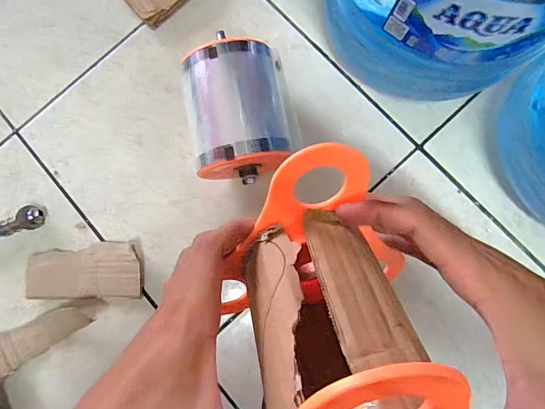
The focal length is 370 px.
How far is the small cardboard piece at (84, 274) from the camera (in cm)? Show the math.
Endpoints: (25, 271), (143, 271)
True size: about 15.5 cm
Size in pixels = 143 - 25 = 118 px
Distance from the camera = focal length * true size / size in pixels = 370 * 15.5 / 118 = 48.6 cm
